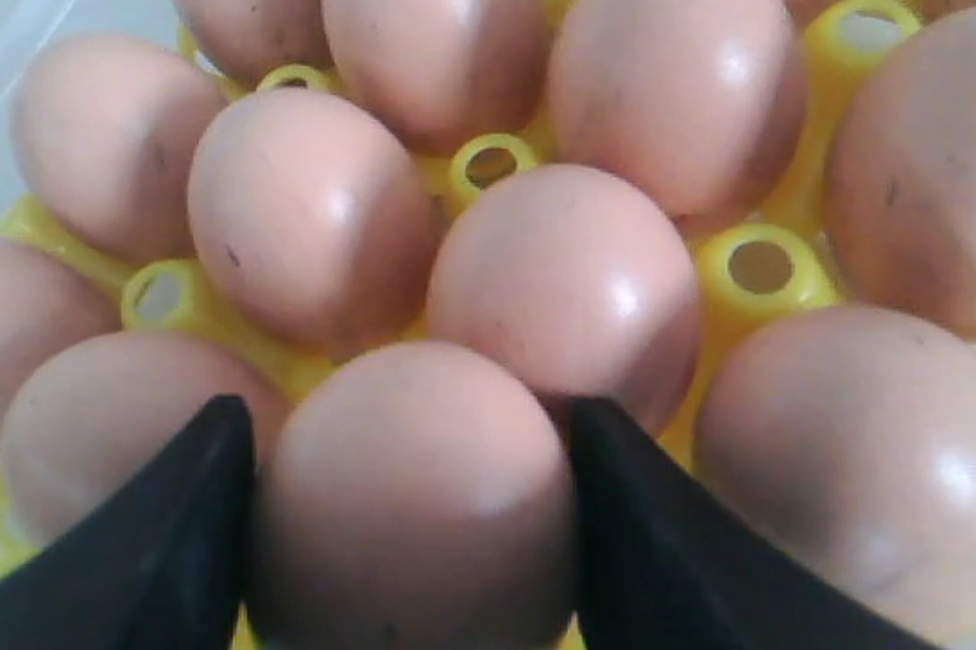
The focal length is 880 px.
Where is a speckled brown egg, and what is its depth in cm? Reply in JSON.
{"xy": [113, 111], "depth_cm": 16.5}
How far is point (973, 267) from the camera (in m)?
0.116
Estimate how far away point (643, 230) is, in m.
0.123
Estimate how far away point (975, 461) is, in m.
0.093
